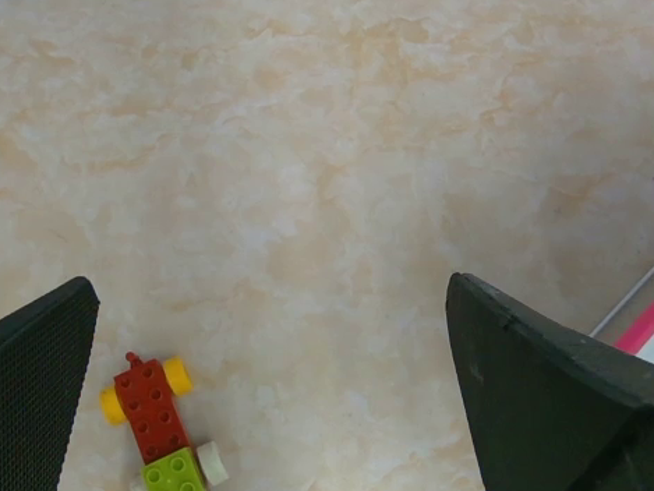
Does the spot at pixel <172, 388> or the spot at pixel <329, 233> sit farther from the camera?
the spot at pixel <329, 233>
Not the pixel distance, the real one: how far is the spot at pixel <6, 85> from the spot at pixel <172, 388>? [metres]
0.308 m
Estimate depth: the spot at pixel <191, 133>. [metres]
0.499 m
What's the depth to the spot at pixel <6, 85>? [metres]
0.499 m
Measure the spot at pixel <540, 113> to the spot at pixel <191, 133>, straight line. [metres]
0.297 m
